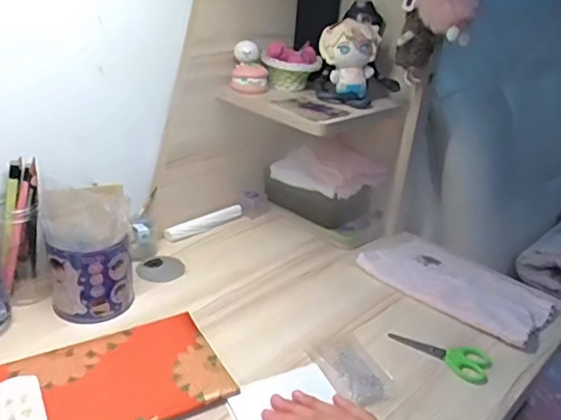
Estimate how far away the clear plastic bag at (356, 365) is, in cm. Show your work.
Endpoints: (326, 340), (378, 401)
Real span ≈ 8.1 cm
Apparent span = √((378 - 326)² + (401 - 340)²) = 80 px
Focal length ≈ 530 px
Distance = focal length · real span / apparent span = 530 · 8.1 / 80 = 53.7 cm
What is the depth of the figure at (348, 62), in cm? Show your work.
Endpoints: (349, 18), (350, 96)
Real span ≈ 10.3 cm
Apparent span = √((350 - 349)² + (96 - 18)²) = 78 px
Distance = focal length · real span / apparent span = 530 · 10.3 / 78 = 70.0 cm
